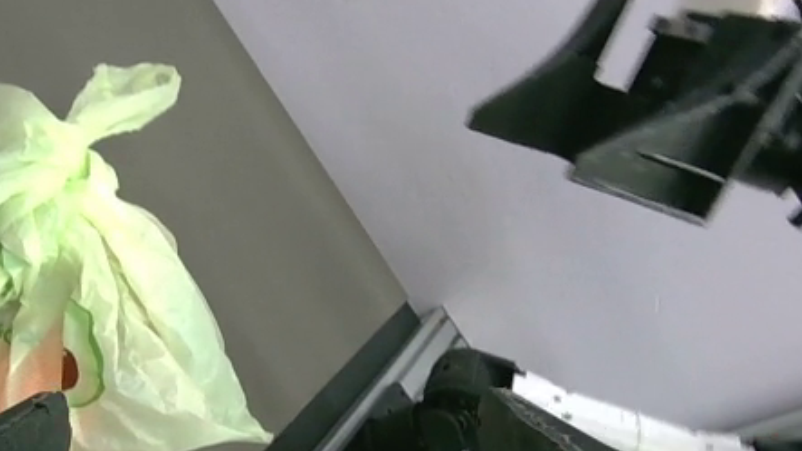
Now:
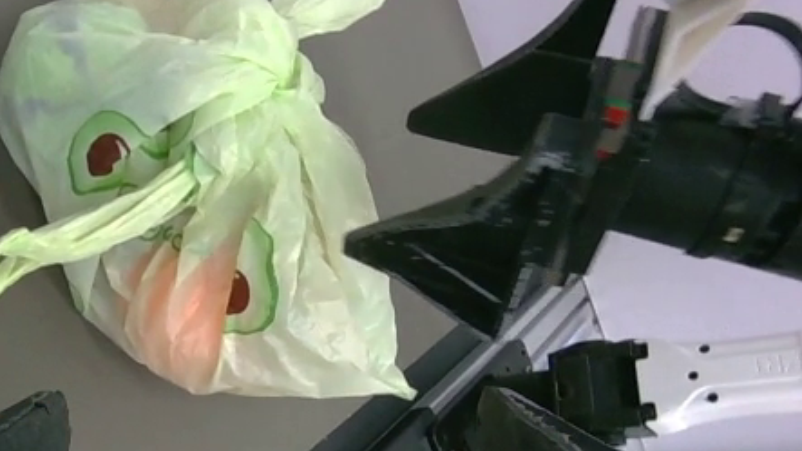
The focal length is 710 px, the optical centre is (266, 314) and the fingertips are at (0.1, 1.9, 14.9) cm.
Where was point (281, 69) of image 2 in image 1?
[70, 165]
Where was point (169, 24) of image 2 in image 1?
out of view
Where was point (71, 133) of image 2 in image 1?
out of view
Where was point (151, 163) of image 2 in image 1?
out of view
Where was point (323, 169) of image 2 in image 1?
[126, 243]
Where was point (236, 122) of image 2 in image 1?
[33, 215]
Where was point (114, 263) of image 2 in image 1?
out of view
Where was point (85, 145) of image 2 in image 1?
out of view
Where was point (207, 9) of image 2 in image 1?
out of view
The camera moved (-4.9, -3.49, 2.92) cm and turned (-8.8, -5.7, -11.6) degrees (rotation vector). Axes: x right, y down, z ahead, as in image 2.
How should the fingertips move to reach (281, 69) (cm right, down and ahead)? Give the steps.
In image 1: (70, 165)
Lens distortion: small
Corrected for the turn = (70, 165) rotated by (8.8, 5.7, 11.6) degrees = (182, 20)
Disparity in x = 182 - 281 = -99 px
Pixels from centre = 182 - 266 = -84 px
Depth = (focal length * move right - pixels from centre * move ahead) / disparity = (710 * (-4.9) - (-84) * 2.92) / (-99) = (-3479 - (-245.28)) / (-99) = -3233.72 / (-99) = 32.7 cm
Right of the camera = (x - centre x) * depth / focal length = (281 - 266) * 32.7 / 710 = 0.7 cm
Down from the camera = (y - centre y) * depth / focal length = (69 - 314) * 32.7 / 710 = -11.3 cm
From the fingertips = (right, down, depth) - fingertips = (0.7, -11.3, 32.7) - (0.1, 1.9, 14.9) = (0.6, -13.2, 17.8) cm
Between the fingers? no
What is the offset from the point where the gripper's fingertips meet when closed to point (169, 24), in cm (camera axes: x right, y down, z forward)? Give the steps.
In image 1: out of view, so can't triangulate
Depth by eye ≈ 33.9 cm
Right of the camera ≈ -4.7 cm
Down from the camera ≈ -14.0 cm
From the fingertips = (right, down, depth) - fingertips = (-4.7, -14.0, 33.9) - (0.1, 1.9, 14.9) = (-4.8, -15.9, 19.0) cm
Between the fingers? no
